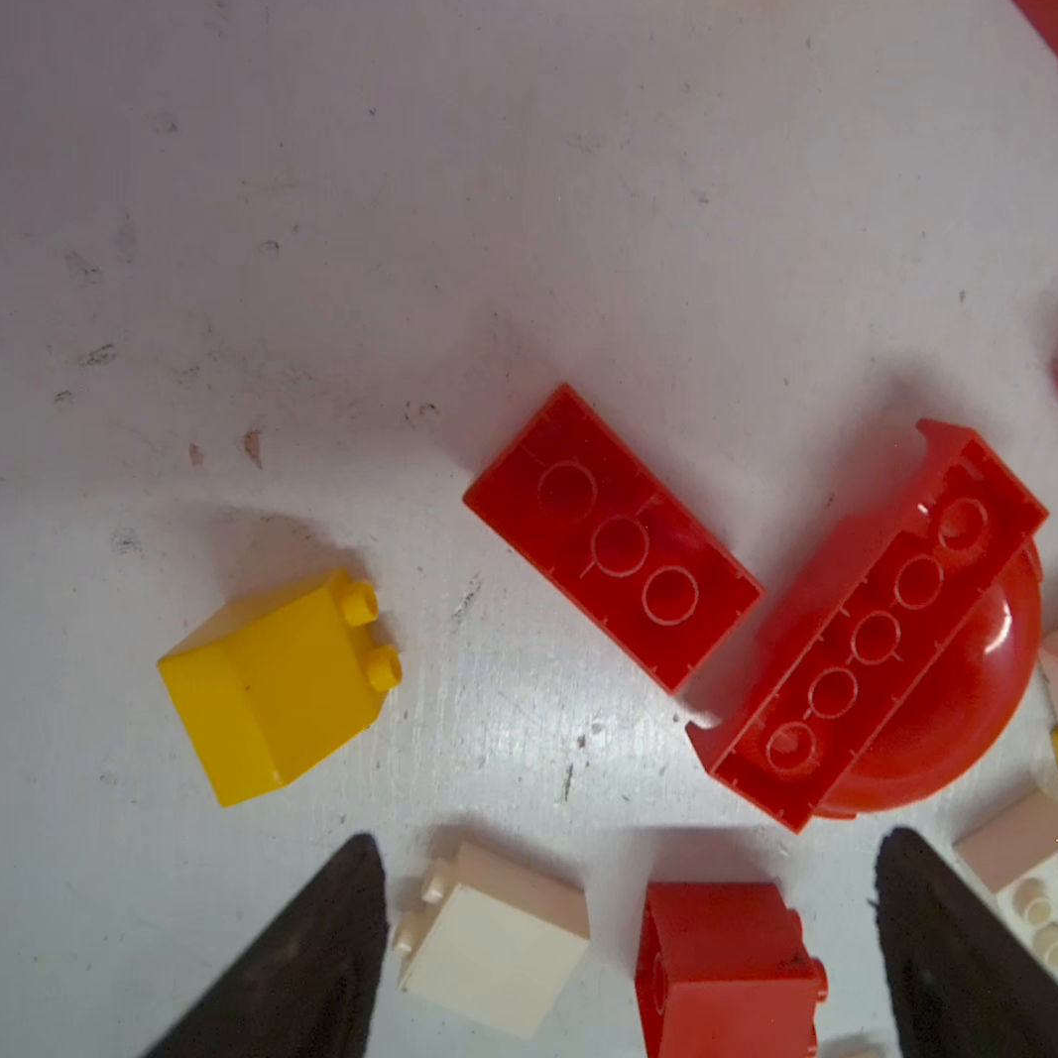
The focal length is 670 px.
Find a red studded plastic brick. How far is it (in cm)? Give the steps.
Location: (567, 492)
Endpoints: (513, 441), (723, 636)
Apparent span = √((723 − 513)² + (636 − 441)²) = 287 px
Actual span ≈ 6.3 cm
Depth = focal length × actual span ÷ apparent span = 670 × 6.3 ÷ 287 = 14.7 cm
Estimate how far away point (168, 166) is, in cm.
13.8
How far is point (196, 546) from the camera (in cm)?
15.3
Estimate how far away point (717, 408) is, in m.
0.165
